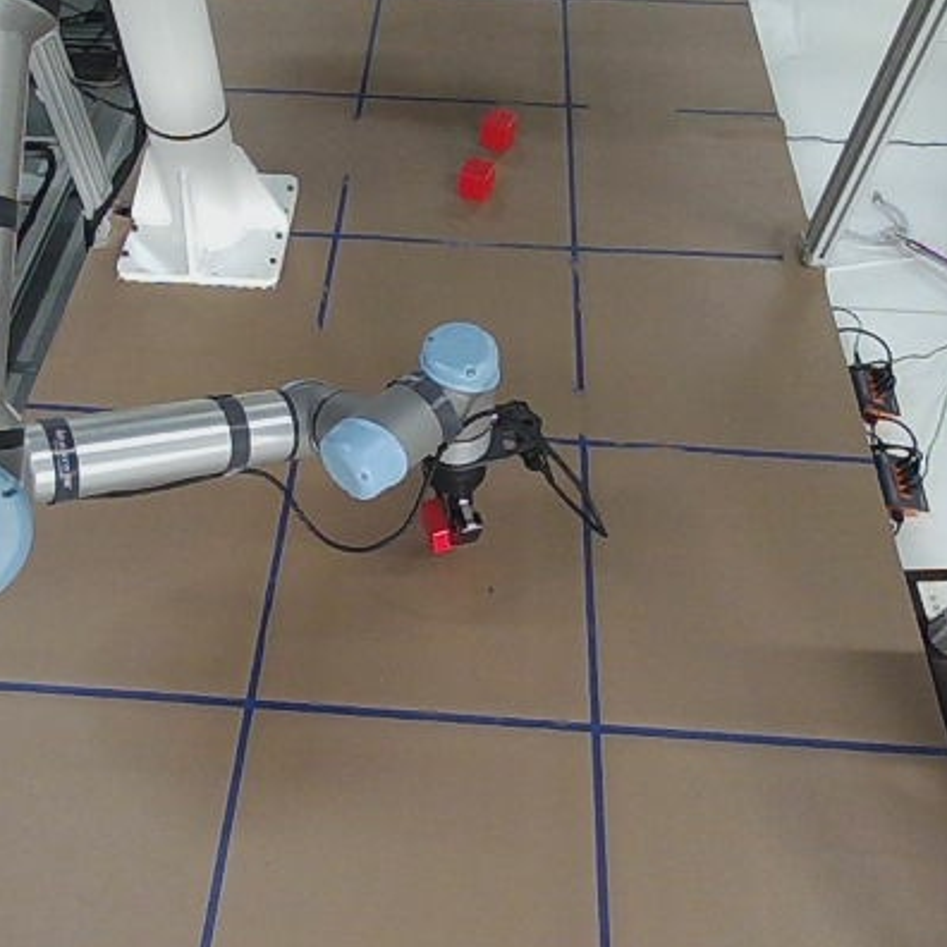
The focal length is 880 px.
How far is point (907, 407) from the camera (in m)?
1.40
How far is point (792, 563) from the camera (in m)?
1.13
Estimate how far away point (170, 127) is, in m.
1.26
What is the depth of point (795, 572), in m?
1.12
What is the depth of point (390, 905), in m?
0.90
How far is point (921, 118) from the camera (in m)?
1.85
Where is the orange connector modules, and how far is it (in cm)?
(897, 467), 128.9 cm
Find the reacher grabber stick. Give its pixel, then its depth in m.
(902, 233), 1.648 m
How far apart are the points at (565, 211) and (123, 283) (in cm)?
74.7
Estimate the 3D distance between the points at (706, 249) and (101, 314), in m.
0.98
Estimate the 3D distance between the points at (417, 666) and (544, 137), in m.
1.05
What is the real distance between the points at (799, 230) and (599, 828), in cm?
103.5
